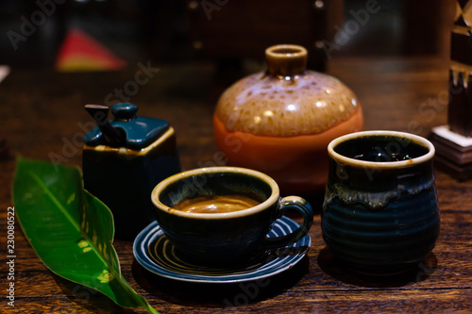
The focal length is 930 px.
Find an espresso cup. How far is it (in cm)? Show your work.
Pixel: (232, 218)
Edges: (155, 210), (311, 218)
Size in pixels = √((311 - 155)² + (218 - 210)²) = 156 px
Physical size ≈ 12.2 cm
Distance = focal length · physical size / size in pixels = 930 · 12.2 / 156 = 72.7 cm
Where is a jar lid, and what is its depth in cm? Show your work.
Pixel: (124, 127)
Edges: (87, 133), (168, 128)
Size in pixels = √((168 - 87)² + (133 - 128)²) = 81 px
Physical size ≈ 7.0 cm
Distance = focal length · physical size / size in pixels = 930 · 7.0 / 81 = 80.4 cm
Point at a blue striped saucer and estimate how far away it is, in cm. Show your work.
Pixel: (186, 271)
Edges: (137, 259), (305, 254)
Size in pixels = √((305 - 137)² + (259 - 254)²) = 168 px
Physical size ≈ 13.3 cm
Distance = focal length · physical size / size in pixels = 930 · 13.3 / 168 = 73.6 cm
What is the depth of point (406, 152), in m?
0.75
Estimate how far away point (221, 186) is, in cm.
78.1
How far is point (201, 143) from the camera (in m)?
1.04
